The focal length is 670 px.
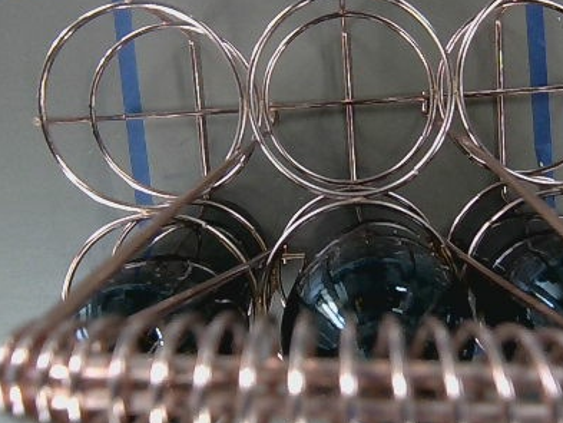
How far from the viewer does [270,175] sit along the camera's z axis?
0.397 metres

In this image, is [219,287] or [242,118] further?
[242,118]

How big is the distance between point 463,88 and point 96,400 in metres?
0.331

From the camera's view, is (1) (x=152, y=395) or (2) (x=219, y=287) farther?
(2) (x=219, y=287)

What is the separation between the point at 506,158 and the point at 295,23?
0.479 feet

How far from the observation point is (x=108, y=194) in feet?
1.342

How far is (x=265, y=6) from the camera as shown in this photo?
1.268ft

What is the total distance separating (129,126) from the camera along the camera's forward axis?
403 mm

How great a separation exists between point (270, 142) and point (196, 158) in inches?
1.76

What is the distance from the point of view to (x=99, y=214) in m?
0.411

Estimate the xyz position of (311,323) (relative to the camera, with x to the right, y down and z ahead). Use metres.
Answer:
(0.011, 0.040, 0.241)

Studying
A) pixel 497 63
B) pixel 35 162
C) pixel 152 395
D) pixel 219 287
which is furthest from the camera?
pixel 35 162

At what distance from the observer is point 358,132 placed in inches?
15.34

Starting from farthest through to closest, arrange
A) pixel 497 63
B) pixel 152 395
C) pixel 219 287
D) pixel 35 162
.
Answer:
pixel 35 162 → pixel 497 63 → pixel 219 287 → pixel 152 395

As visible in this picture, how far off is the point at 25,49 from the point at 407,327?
29.5 cm

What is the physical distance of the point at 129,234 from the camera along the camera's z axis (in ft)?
1.348

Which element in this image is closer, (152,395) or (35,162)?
(152,395)

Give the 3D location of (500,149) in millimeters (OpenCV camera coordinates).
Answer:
(128, -36, 380)

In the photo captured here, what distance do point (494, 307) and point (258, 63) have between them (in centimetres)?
20.7

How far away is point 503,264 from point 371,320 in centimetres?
6.9

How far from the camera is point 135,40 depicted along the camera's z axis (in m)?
0.397

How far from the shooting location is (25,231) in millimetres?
417

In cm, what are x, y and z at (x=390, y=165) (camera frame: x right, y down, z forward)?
(6.4, -2.7, 39.0)
